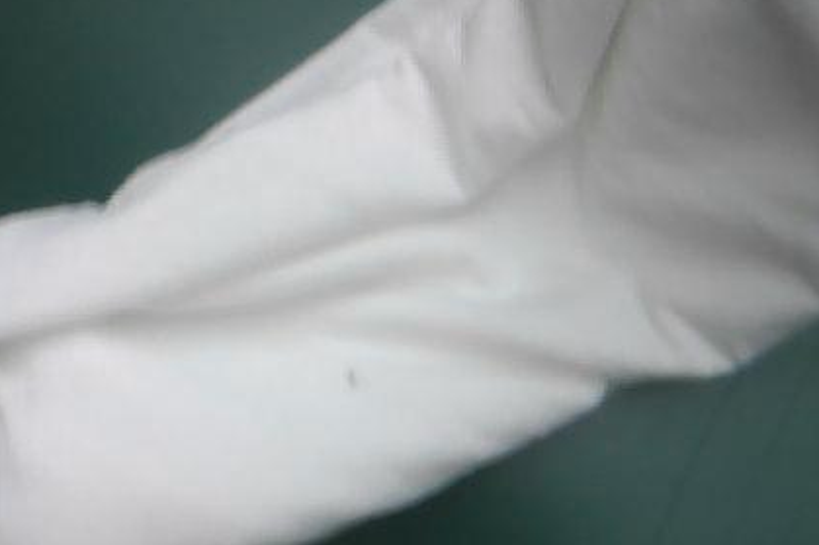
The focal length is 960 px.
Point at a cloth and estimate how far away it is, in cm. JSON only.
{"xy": [524, 200], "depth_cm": 26.6}
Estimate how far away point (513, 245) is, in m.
0.27
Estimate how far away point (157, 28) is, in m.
0.28
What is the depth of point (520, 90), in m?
0.26
